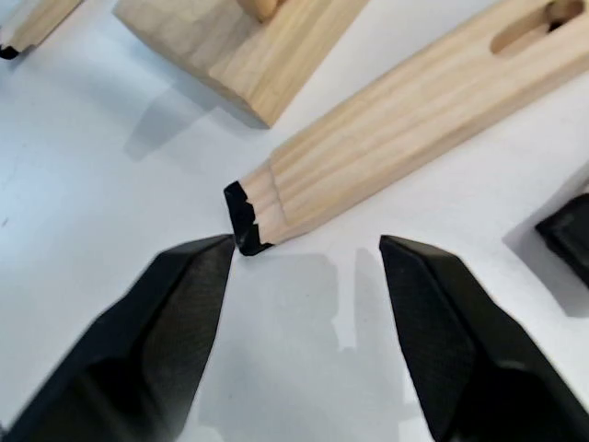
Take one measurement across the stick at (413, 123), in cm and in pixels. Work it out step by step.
True size ~ 4.0 cm
Opposite edges: (385, 74), (434, 158)
Size in pixels = sqrt((434 - 385)**2 + (158 - 74)**2) = 97 px
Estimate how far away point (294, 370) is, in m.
0.116
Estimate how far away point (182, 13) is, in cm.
14.9
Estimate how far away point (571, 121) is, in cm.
10.0
